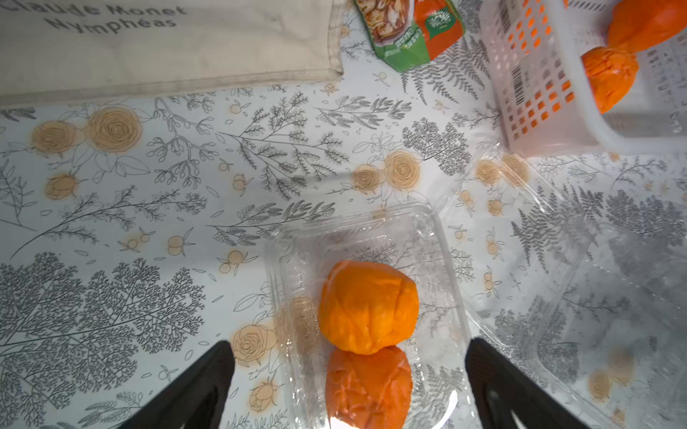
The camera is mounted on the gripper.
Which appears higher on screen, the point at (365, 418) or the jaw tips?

the jaw tips

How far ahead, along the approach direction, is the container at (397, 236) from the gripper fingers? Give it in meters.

approximately 0.143m

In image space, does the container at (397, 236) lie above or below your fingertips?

above

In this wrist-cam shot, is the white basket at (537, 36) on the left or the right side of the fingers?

right

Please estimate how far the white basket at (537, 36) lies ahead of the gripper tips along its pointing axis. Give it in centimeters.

approximately 19.9cm

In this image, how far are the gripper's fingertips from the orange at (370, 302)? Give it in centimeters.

approximately 7.3cm

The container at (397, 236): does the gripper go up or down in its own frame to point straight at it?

down

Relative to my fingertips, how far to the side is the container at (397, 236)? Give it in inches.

2.0in to the right

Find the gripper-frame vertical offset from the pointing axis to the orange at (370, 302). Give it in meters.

0.038m down

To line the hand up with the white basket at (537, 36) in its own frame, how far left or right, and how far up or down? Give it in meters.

0.172m to the right, then 0.123m up

